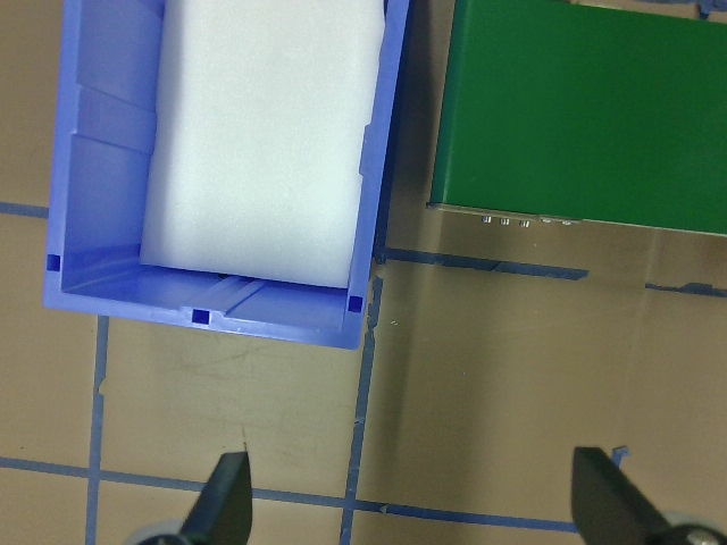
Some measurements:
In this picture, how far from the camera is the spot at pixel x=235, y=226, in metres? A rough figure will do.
0.43 m
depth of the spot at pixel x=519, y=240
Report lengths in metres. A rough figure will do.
0.46 m
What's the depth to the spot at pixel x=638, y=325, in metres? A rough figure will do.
0.47 m
